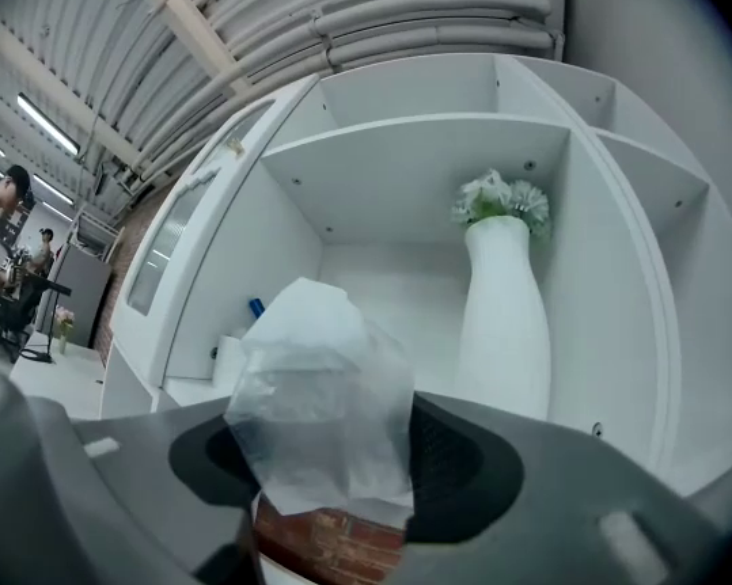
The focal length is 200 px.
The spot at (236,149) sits twenty-three centimetres from the camera.
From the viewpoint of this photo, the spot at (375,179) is twenty-six centimetres away.
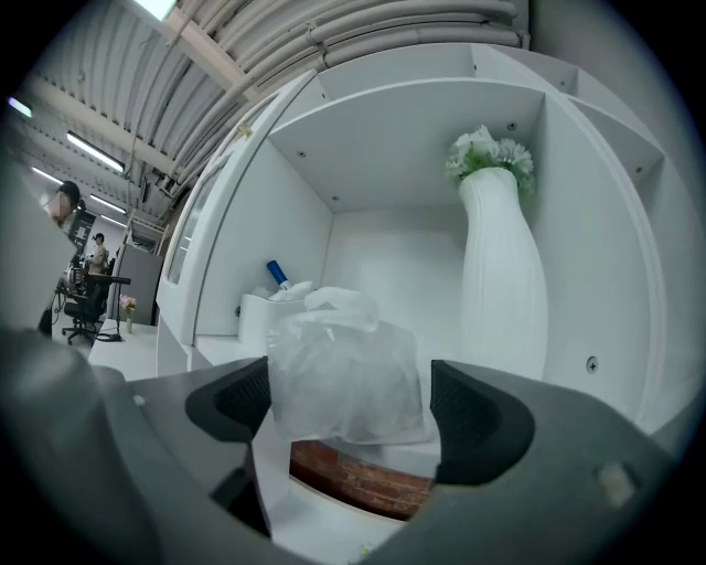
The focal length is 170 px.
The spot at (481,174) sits fourteen centimetres from the camera.
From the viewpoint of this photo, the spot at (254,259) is twenty-two centimetres away.
